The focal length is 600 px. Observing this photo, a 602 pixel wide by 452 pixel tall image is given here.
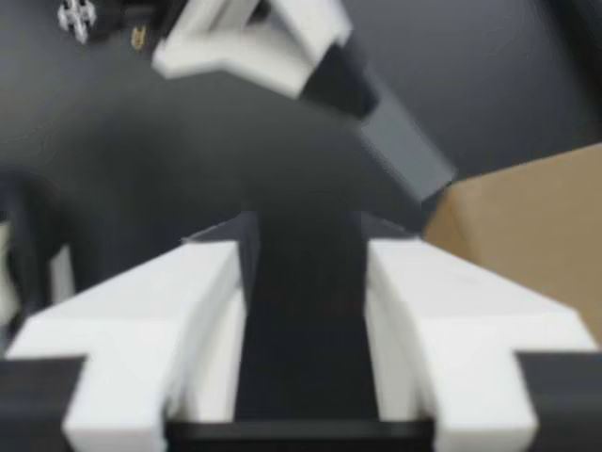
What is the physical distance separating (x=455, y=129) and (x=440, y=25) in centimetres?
7.8

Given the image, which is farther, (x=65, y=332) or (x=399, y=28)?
(x=399, y=28)

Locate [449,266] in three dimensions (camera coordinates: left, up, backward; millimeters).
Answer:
(-22, -5, -89)

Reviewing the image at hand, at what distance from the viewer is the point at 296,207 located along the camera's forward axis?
40.3cm

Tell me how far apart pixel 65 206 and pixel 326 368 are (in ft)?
0.665

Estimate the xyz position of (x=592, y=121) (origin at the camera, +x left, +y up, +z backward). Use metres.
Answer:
(-0.194, 0.075, -0.396)

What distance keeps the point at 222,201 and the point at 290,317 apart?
0.300 ft

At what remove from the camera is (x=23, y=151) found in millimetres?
413

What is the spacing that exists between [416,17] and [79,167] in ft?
0.844

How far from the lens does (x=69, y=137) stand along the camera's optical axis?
0.417 metres

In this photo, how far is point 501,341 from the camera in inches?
2.46

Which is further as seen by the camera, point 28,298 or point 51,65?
point 51,65

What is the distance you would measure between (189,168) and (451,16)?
21.3cm

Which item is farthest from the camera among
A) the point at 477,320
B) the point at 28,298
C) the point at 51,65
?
the point at 51,65

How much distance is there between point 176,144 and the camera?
1.373 ft

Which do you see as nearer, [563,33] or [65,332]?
[65,332]

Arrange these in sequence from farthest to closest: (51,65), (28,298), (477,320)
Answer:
(51,65)
(28,298)
(477,320)

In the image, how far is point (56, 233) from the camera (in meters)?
0.383

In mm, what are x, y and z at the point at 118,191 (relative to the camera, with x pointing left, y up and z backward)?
(121, 29, -405)

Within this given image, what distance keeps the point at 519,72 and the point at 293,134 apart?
159mm

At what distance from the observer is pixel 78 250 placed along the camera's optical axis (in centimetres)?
39.1

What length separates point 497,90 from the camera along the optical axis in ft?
1.332

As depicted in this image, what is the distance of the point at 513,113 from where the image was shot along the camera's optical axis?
40.2 cm
